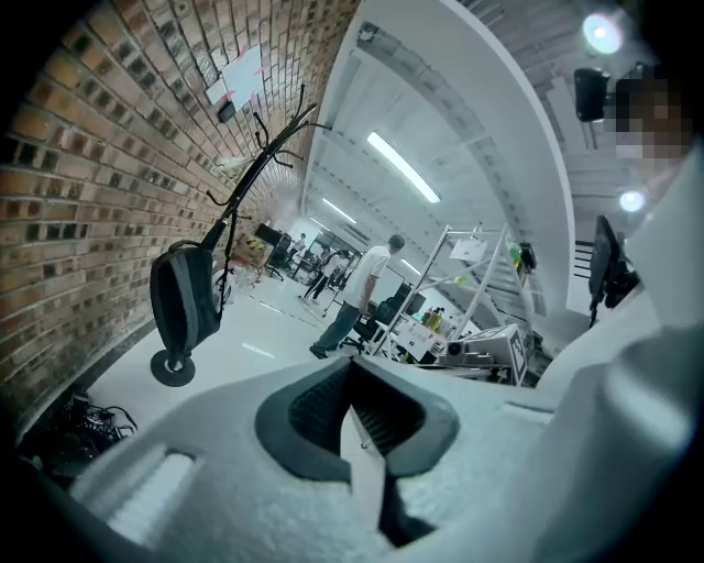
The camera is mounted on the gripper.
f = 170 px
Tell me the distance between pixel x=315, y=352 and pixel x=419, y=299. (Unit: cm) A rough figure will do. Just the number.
339
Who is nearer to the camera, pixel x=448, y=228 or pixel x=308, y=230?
pixel x=448, y=228
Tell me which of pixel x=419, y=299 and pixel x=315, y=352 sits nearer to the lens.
pixel x=315, y=352
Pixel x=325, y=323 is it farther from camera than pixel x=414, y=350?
yes
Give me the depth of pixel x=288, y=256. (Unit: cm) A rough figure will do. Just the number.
428
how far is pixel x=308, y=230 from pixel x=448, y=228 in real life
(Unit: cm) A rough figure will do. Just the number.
374
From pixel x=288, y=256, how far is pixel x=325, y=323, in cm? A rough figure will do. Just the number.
223
